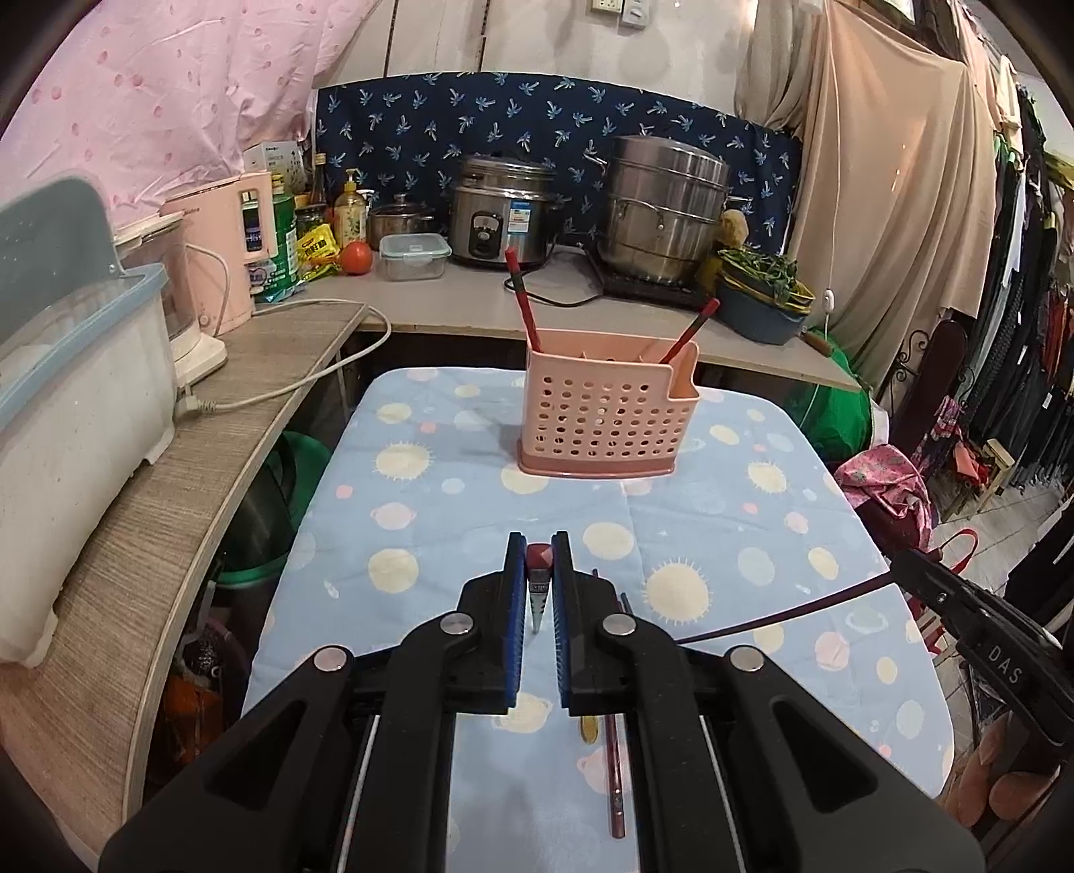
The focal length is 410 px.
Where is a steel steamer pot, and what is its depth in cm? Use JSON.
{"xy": [662, 209], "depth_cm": 71.4}
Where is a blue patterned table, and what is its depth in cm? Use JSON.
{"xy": [437, 511], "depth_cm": 39.4}
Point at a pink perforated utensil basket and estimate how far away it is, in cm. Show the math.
Position in the image: (608, 417)
Edge pixels: (604, 477), (616, 334)
Span in the image = sqrt((616 - 604)^2 + (477 - 334)^2) = 144 px
Actual span: about 15.7 cm
Depth = focal length * actual span / span in the image = 410 * 15.7 / 144 = 44.7 cm
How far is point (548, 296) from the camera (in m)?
0.800
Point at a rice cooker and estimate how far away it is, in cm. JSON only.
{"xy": [501, 215], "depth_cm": 79.4}
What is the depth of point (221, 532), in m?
0.265
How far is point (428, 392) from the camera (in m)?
0.552
